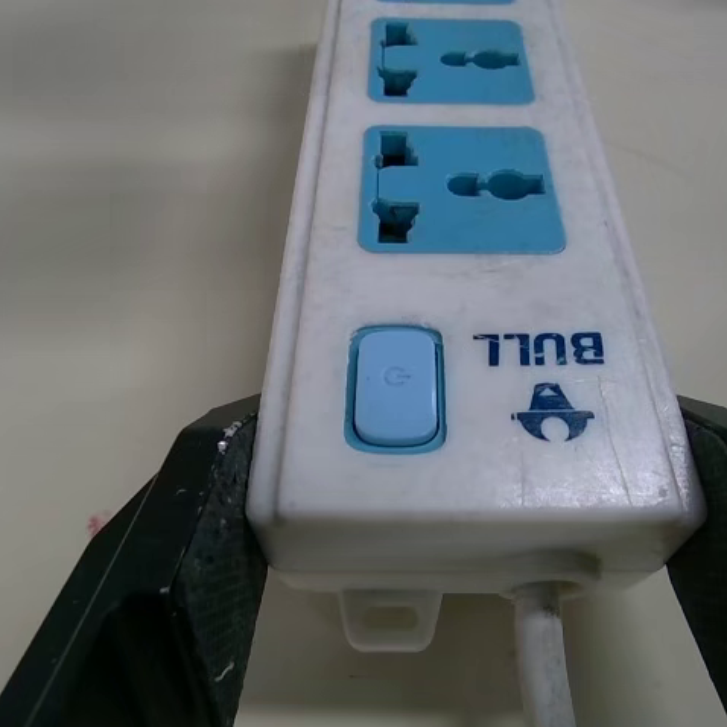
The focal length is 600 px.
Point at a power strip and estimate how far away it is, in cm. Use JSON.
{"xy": [473, 432], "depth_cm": 7.7}
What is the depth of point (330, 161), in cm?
10.7
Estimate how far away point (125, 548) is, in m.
0.061
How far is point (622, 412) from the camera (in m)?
0.078
